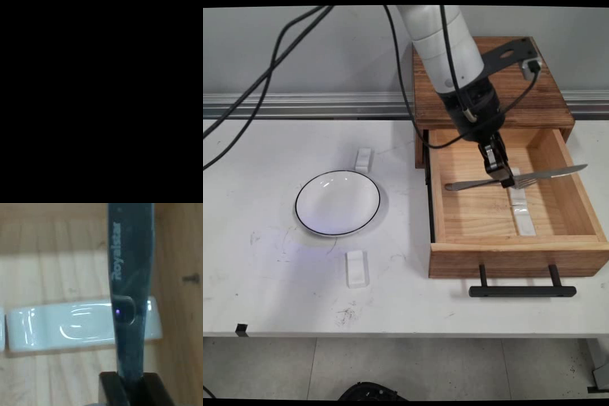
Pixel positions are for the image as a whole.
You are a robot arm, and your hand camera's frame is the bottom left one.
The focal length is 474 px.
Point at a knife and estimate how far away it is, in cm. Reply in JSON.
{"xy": [129, 242], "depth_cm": 16.5}
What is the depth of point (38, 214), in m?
0.371
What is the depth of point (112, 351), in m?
0.359
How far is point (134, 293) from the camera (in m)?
0.168
